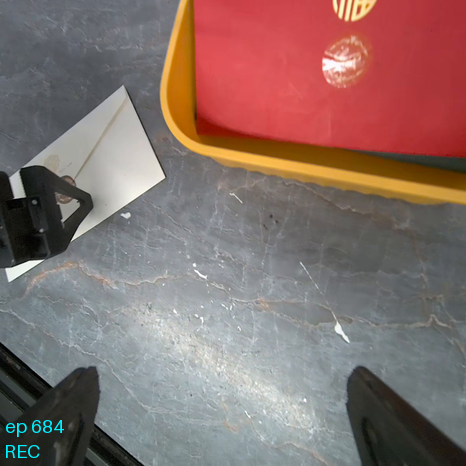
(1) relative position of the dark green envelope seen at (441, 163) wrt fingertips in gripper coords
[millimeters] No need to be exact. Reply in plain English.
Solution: The fingertips need to go 154 millimetres to the right, 46 millimetres up and 123 millimetres forward.
